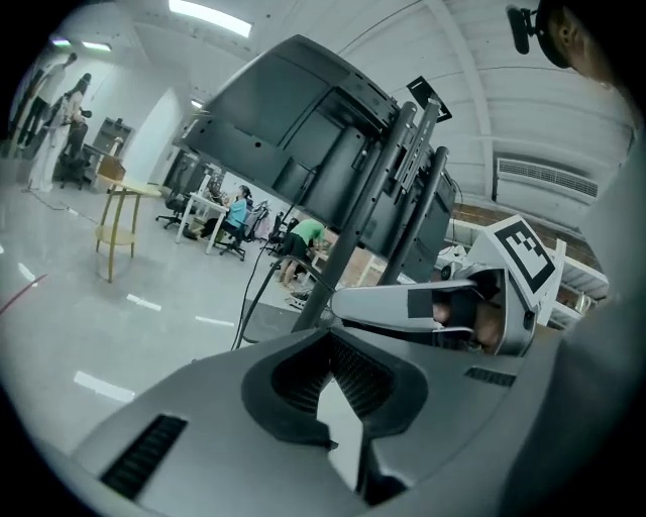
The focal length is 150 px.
From the surface at (210, 343) to the surface at (279, 282) it is 178.4 cm.
The extra depth of the surface at (330, 170) over the surface at (455, 291) is 31.7 cm.
The camera's distance to the surface at (210, 343) comes out to 81.5 cm.
The actual distance between the surface at (455, 291) and the surface at (429, 147) is close to 66.6 cm.
The depth of the surface at (429, 147) is 45.3 cm.
